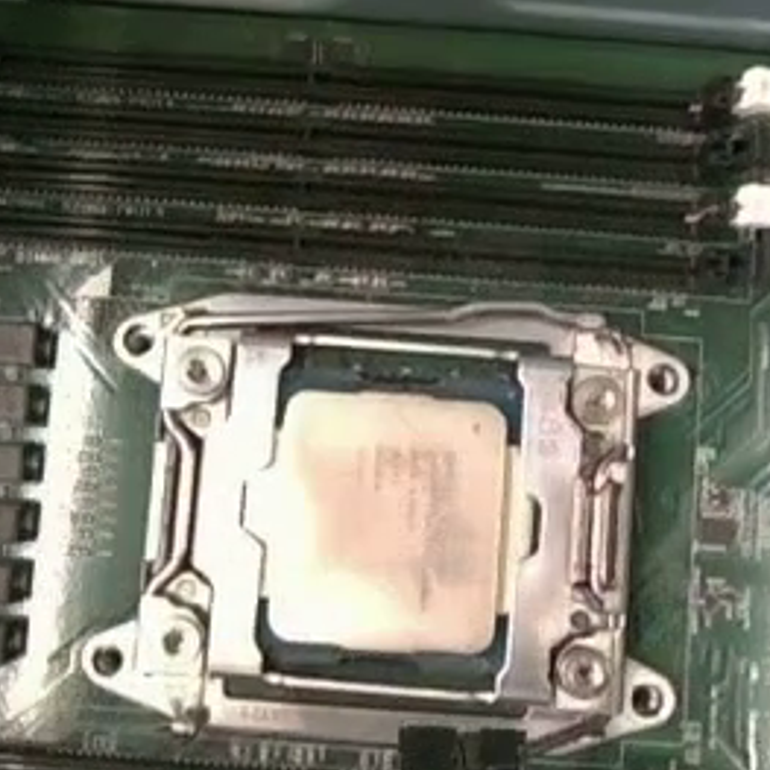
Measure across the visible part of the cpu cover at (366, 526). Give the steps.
Real size ≈ 7.5 cm
Edges: (355, 738), (379, 302)
Size in the image = sqrt((379 - 355)^2 + (738 - 302)^2) = 437 px
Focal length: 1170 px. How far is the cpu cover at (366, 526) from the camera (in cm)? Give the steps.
Distance from the camera = focal length * real size / size in the image = 1170 * 7.5 / 437 = 20.1 cm
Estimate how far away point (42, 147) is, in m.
0.211
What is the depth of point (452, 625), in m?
0.195
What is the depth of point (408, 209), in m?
0.209
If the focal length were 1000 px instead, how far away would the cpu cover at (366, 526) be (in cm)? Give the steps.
Distance from the camera = focal length * real size / size in the image = 1000 * 7.5 / 437 = 17.2 cm
